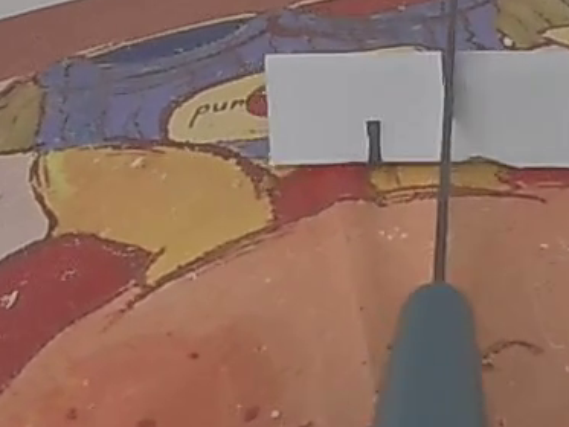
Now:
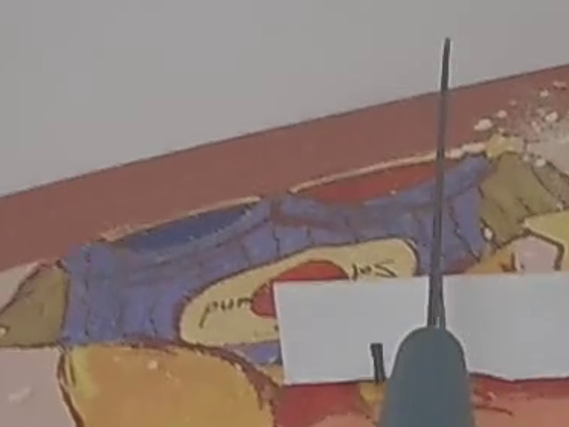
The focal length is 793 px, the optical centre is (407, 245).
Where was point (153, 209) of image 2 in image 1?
[139, 28]
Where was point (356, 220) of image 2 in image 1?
[361, 31]
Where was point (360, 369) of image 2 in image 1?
[364, 152]
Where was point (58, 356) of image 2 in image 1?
[31, 160]
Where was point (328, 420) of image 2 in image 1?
[336, 206]
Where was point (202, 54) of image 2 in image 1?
out of view
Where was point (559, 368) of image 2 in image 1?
out of view
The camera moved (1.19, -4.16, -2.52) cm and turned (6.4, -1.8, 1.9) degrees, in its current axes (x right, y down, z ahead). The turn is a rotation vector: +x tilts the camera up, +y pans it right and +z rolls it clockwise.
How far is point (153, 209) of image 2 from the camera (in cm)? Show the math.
In image 1: (139, 28)
Lens distortion: too large to triangulate
Estimated depth ~ 40.9 cm
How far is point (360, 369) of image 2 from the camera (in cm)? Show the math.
In image 1: (364, 152)
Lens distortion: small
Corrected for the turn = (364, 152) rotated by (-6.4, 1.8, -1.9) degrees = (388, 242)
Parallax in y = 242 - 369 = -127 px
Pixels from centre = 242 - 245 = -3 px
Depth = (focal length * move down - pixels from centre * move ahead) / parallax = (793 * (-4.16) - (-3) * (-2.52)) / (-127) = (-3298.88 - 7.56) / (-127) = -3306.44 / (-127) = 26.0 cm
